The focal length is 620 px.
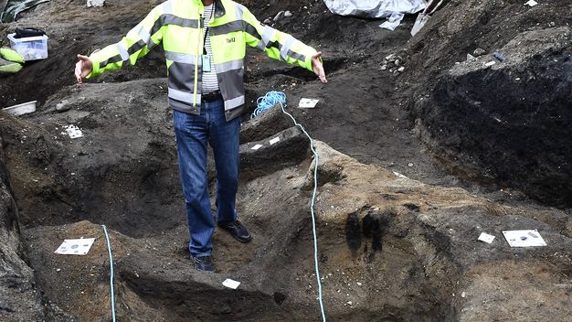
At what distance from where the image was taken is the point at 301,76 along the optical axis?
756 centimetres

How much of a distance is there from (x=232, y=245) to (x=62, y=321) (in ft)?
6.47

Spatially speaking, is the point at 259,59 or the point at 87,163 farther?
the point at 259,59

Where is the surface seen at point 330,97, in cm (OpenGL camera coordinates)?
(46, 66, -638)

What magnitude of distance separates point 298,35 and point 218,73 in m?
5.40

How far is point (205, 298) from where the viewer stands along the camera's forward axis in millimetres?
3788

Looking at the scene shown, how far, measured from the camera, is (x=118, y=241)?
13.1 feet

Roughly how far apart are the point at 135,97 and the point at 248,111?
3.98 feet

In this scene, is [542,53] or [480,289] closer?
[480,289]

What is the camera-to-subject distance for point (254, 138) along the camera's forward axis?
19.4 feet

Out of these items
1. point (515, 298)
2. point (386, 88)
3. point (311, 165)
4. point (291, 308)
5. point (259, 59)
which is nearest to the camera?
point (515, 298)

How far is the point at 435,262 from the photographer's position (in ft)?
12.2

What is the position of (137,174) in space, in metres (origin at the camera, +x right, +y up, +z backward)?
(-1.31, -0.12, -5.41)

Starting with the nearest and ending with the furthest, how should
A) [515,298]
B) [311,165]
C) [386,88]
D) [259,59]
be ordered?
1. [515,298]
2. [311,165]
3. [386,88]
4. [259,59]

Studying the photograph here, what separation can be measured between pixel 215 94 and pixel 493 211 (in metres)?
1.94

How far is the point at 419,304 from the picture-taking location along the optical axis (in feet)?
12.3

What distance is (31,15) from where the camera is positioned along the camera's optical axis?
10.5 metres

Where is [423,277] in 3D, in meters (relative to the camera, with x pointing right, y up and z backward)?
(0.84, -0.71, -3.77)

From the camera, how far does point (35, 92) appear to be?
7.64m

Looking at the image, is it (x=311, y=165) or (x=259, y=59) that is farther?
(x=259, y=59)

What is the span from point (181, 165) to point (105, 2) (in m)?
7.76

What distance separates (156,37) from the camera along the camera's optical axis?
3540mm

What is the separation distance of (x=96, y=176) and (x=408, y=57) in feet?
12.1
